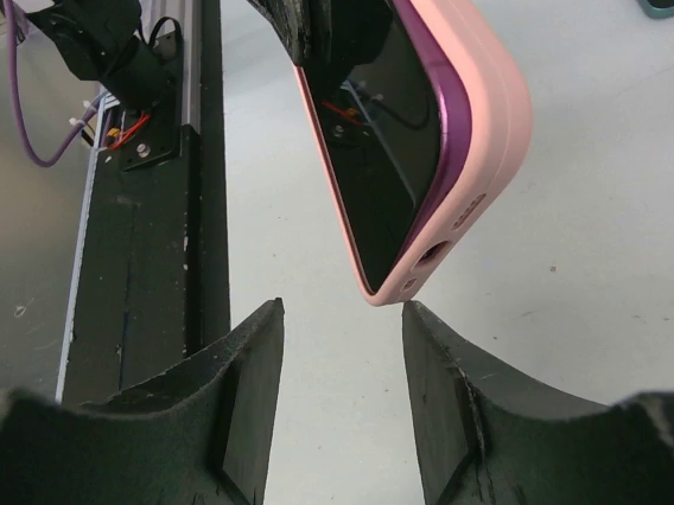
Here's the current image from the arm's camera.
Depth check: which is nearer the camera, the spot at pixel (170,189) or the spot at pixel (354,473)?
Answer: spot at pixel (354,473)
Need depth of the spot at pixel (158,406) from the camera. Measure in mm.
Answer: 69
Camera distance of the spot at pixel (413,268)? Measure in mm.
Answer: 106
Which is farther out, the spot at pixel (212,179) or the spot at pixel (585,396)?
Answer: spot at pixel (212,179)
